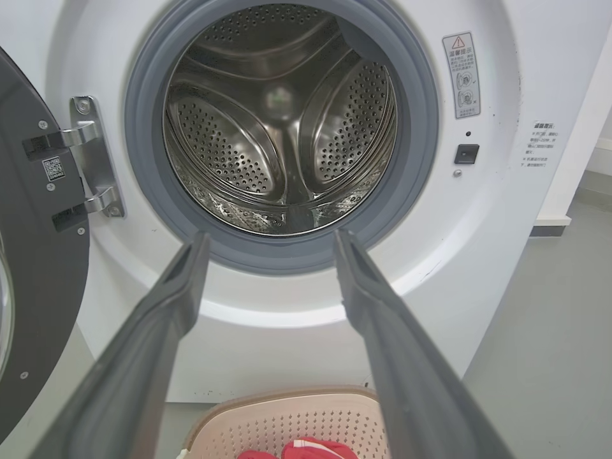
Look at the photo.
Measured from the camera, the drum at <280, 120> is 69.1 centimetres away.
In this image, the depth of the basket at <285, 421> is roughly 47.0 centimetres.
The camera is separated from the point at <434, 186> by 37.2 centimetres.
From the lens, the point at <333, 437> is about 49.7 centimetres away.
The estimated depth of the point at <70, 365> from the camera is 58.4 centimetres.
